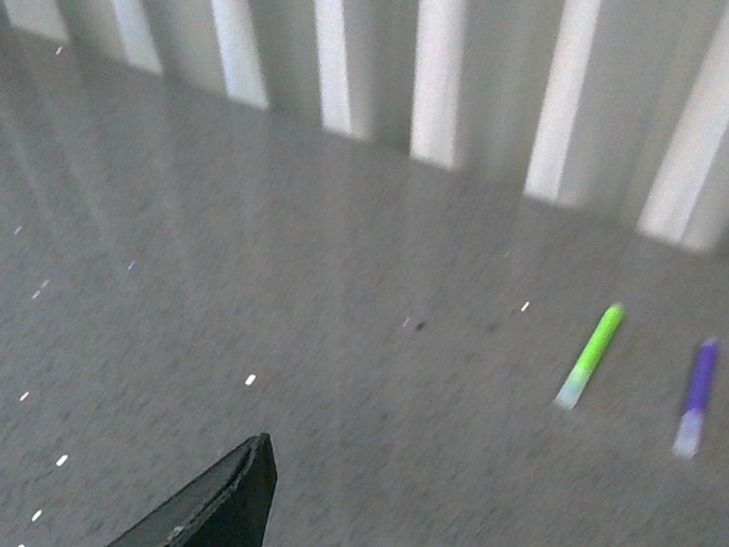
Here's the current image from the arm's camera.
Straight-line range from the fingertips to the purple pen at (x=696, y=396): 42 centimeters.
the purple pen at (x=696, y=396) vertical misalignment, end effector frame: 21 centimeters down.
